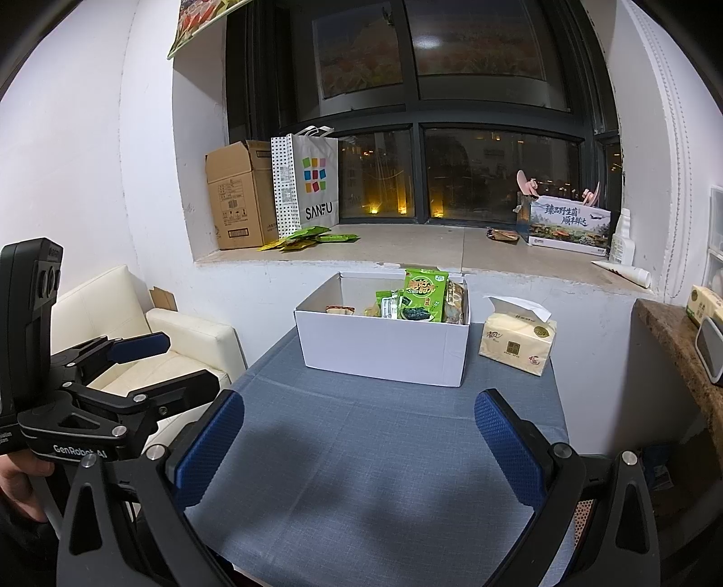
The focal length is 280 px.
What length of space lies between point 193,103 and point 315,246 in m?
0.791

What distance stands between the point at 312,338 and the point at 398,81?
3.777ft

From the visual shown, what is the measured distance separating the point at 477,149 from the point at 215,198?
102.0 centimetres

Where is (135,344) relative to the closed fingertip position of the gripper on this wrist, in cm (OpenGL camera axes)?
(-18.1, 1.0, -4.4)

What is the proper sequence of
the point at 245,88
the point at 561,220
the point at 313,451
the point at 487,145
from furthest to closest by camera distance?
the point at 245,88 > the point at 487,145 > the point at 561,220 > the point at 313,451

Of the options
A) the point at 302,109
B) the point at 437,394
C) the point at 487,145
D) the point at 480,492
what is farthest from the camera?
the point at 302,109

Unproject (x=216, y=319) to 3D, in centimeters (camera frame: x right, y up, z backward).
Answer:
(-54.7, -2.6, -99.6)

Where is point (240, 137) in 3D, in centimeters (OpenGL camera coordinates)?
(-56.0, 84.7, -106.8)

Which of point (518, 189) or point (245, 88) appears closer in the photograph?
point (518, 189)

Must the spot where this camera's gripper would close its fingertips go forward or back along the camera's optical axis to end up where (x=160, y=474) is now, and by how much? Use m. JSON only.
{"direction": "back", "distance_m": 0.075}

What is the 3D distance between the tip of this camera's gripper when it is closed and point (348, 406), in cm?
31.1

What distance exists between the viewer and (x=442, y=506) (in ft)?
0.827

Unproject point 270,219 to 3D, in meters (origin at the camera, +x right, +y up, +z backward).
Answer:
(-0.313, 0.338, -0.943)

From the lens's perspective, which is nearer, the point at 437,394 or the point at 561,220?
the point at 437,394

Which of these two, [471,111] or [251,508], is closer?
[251,508]

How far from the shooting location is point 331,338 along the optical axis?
0.465 meters

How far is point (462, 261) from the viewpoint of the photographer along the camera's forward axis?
61.8 centimetres

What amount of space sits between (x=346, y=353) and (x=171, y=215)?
91.2cm

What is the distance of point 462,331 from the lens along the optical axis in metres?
0.382

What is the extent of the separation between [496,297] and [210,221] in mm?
1010

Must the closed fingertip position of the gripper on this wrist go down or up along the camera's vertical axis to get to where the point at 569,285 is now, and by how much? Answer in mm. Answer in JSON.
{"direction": "up", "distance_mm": 96}

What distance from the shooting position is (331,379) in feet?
1.574

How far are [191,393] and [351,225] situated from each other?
3.614 feet

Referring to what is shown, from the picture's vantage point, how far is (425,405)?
40.5 cm

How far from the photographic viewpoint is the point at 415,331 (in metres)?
0.407

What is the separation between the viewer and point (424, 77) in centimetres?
78.4

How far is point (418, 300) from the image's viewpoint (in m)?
0.458
